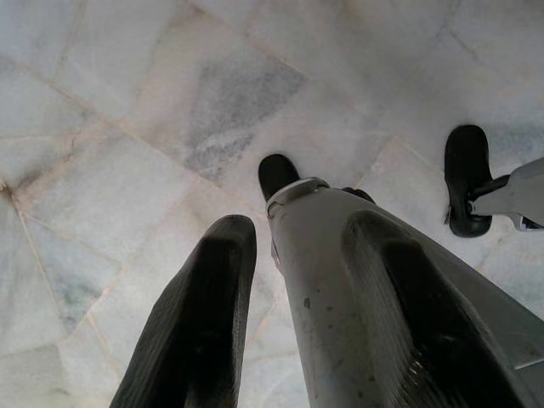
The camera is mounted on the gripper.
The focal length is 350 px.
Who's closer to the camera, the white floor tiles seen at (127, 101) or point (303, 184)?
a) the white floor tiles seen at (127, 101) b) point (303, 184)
b
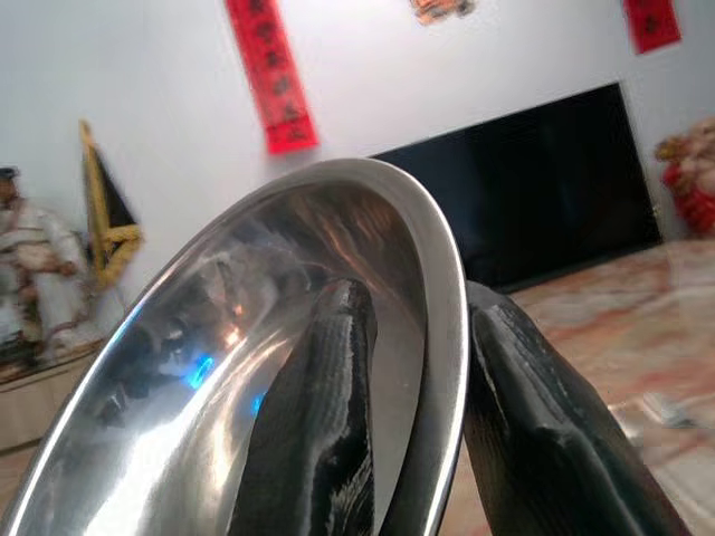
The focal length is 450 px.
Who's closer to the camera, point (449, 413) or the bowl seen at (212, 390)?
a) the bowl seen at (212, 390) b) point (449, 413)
b
